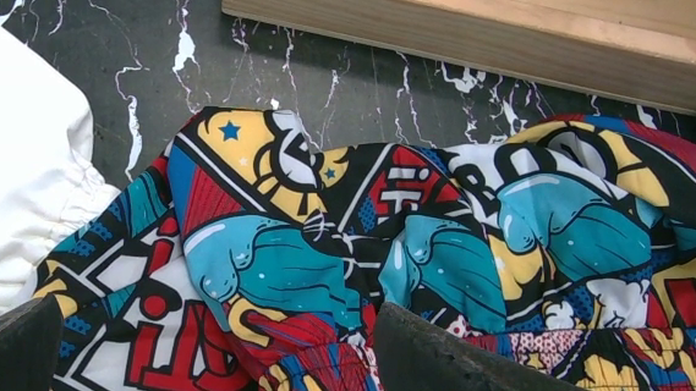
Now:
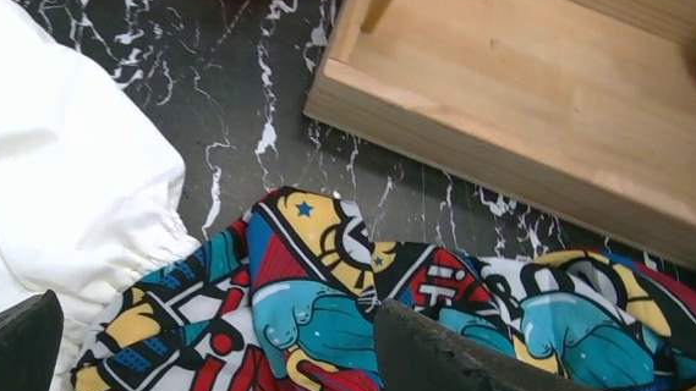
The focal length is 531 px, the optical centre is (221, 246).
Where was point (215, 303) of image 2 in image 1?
[140, 262]
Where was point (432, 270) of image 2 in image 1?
[392, 173]
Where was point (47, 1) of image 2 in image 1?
out of view
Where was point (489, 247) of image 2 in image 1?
[459, 131]
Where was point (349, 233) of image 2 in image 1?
[285, 151]
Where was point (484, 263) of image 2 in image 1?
[452, 153]
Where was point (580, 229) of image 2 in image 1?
[562, 91]
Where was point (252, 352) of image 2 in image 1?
[193, 308]
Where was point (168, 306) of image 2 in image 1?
[83, 277]
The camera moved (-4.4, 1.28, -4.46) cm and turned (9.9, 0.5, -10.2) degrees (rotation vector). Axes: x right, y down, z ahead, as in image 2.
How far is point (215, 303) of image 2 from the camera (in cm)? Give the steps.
In image 1: (140, 262)
Lens distortion: small
Without the rotation = (140, 262) rotated by (-9.9, -0.5, 10.2) degrees = (124, 339)
Parallax in x = 124 - 215 = -91 px
Pixels from centre = 124 - 221 = -97 px
Depth = (focal length · move right - pixels from centre · move ahead) / parallax = (531 · (-4.4) - (-97) · (-4.46)) / (-91) = (-2336.4 - 432.62) / (-91) = -2769.02 / (-91) = 30.4 cm
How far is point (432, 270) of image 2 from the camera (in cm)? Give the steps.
In image 1: (392, 173)
Lens distortion: small
Without the rotation = (392, 173) rotated by (-9.9, -0.5, 10.2) degrees = (388, 296)
Parallax in x = 388 - 432 = -44 px
Pixels from centre = 388 - 221 = 167 px
Depth = (focal length · move right - pixels from centre · move ahead) / parallax = (531 · (-4.4) - 167 · (-4.46)) / (-44) = (-2336.4 - (-744.82)) / (-44) = -1591.58 / (-44) = 36.2 cm
